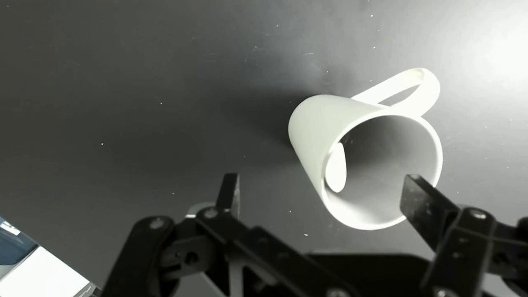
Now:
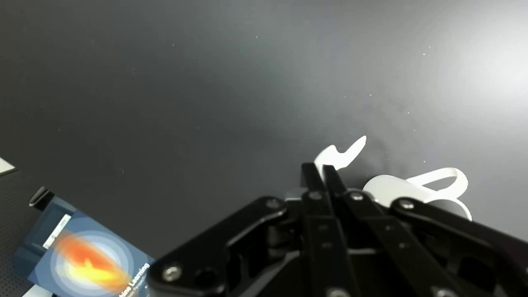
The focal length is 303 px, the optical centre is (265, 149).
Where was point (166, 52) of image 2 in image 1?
out of view
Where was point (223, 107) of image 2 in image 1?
out of view
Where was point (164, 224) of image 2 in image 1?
out of view
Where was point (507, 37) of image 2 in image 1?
out of view
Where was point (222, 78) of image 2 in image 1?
out of view
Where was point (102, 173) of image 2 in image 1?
out of view
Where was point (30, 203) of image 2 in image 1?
out of view
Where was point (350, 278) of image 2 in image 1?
on the gripper
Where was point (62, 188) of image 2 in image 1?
out of view
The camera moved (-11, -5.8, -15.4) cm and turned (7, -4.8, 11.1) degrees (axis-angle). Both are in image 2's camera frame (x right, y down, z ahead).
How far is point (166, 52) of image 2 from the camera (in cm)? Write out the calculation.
Same point in image 1: out of view, so can't triangulate
Depth ≈ 40.1 cm
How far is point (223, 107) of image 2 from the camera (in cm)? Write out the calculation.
Same point in image 1: out of view, so can't triangulate
Depth ≈ 42.1 cm
